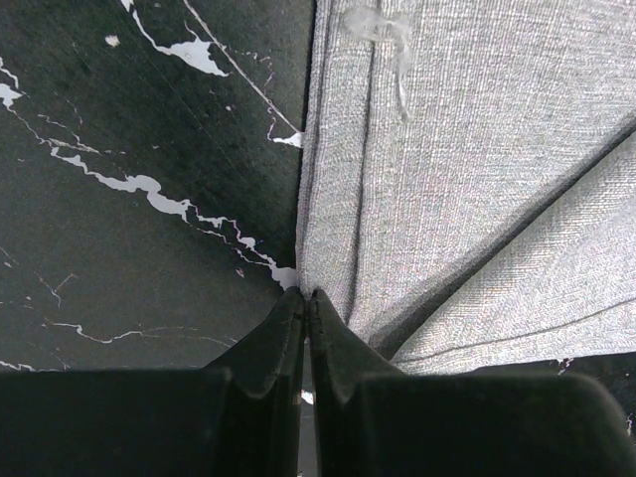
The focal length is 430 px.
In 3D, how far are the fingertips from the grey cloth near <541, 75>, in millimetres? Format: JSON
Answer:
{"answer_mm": 98}
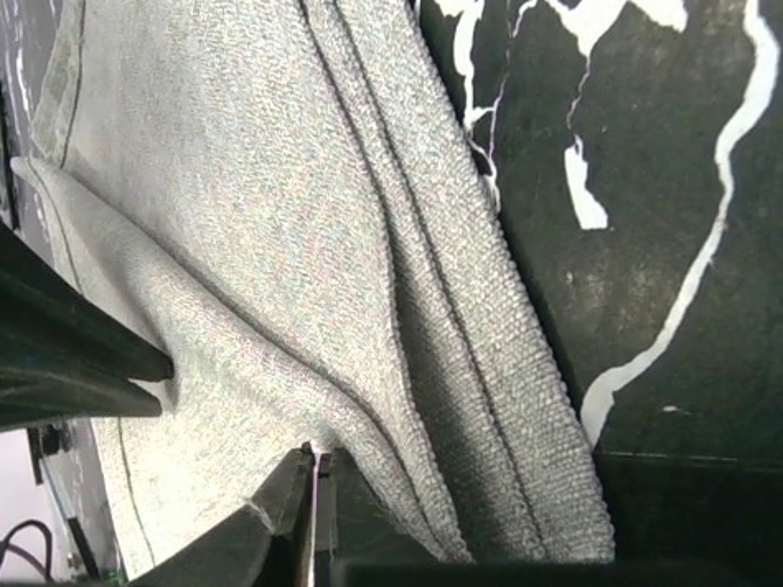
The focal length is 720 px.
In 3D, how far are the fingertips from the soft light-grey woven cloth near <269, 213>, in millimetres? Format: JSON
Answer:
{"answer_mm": 56}
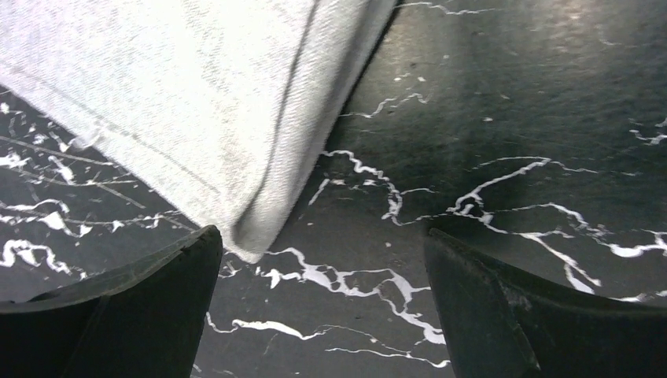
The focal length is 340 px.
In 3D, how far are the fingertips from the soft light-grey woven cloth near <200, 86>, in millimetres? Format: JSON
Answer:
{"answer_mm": 90}
